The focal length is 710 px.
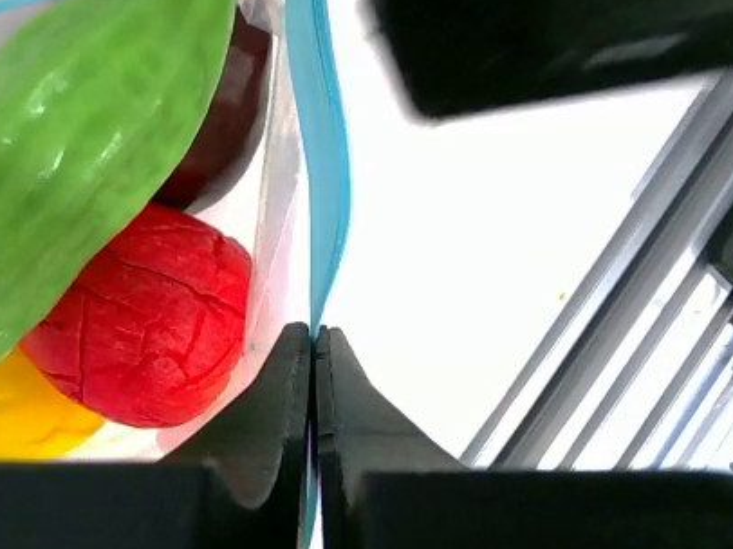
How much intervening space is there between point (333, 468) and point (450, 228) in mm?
250

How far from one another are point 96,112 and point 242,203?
0.426ft

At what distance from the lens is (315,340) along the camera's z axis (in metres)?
0.134

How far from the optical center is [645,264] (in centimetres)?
37.6

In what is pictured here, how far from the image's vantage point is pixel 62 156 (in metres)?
0.165

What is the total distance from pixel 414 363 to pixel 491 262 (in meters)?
0.059

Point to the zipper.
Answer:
(322, 139)

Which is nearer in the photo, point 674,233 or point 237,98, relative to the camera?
point 237,98

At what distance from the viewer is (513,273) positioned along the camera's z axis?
1.098ft

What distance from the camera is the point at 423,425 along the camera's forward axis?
329 millimetres

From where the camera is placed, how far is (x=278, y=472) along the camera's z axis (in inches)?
2.95

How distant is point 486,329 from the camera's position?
1.095 ft

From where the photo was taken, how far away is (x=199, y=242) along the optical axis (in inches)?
7.90

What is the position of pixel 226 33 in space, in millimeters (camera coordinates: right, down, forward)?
(-36, -62, 177)

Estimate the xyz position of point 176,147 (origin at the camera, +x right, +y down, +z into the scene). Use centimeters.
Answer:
(-5.0, -3.4, 18.2)

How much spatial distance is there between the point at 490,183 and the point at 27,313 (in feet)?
0.693

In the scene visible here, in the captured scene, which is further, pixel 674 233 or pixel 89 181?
pixel 674 233

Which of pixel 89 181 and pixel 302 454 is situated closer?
pixel 302 454
